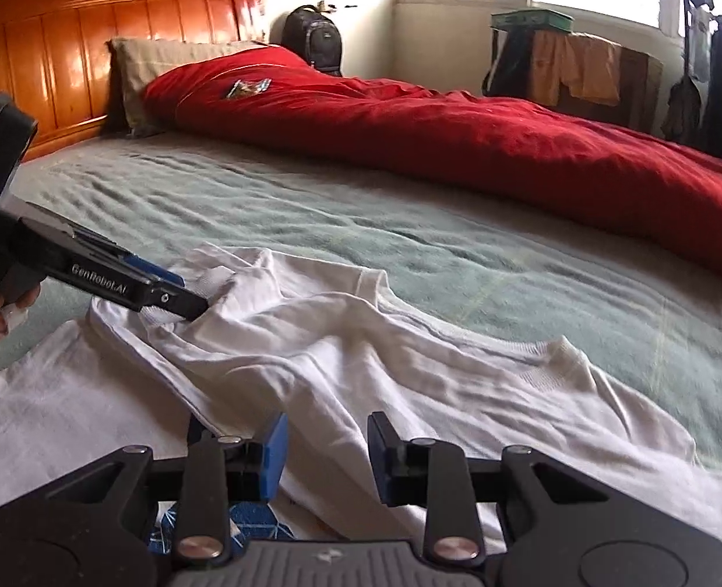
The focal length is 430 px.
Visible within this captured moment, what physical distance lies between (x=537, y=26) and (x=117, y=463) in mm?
1998

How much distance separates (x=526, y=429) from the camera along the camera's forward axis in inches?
8.62

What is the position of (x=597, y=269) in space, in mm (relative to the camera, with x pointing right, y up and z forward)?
(257, 30, 423)

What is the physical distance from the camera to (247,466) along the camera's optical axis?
9.2 cm

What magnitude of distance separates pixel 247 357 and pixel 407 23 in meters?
2.93

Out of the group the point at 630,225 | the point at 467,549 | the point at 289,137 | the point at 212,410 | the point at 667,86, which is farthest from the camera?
the point at 667,86

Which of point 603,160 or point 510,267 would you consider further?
point 603,160

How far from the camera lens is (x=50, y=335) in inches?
10.76

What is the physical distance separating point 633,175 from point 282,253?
1.525 feet

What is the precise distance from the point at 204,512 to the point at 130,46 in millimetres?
1510

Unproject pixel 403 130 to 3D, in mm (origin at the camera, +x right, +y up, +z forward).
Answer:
(69, 255, 649)

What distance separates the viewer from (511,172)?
0.57 metres

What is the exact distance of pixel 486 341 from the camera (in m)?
0.30

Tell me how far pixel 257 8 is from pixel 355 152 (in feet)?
4.51

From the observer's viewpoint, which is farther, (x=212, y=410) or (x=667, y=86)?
(x=667, y=86)

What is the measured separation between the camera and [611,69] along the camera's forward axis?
4.517ft

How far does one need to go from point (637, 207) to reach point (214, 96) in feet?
3.01

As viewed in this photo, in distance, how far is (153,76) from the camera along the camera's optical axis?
1.13 meters

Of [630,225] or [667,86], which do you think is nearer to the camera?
[630,225]

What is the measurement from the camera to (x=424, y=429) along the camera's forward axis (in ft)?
0.72

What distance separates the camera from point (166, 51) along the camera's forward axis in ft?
3.88

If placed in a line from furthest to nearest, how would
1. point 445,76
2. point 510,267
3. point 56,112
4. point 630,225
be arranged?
1. point 445,76
2. point 56,112
3. point 630,225
4. point 510,267

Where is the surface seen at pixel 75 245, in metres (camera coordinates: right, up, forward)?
(-0.148, 0.028, 0.191)
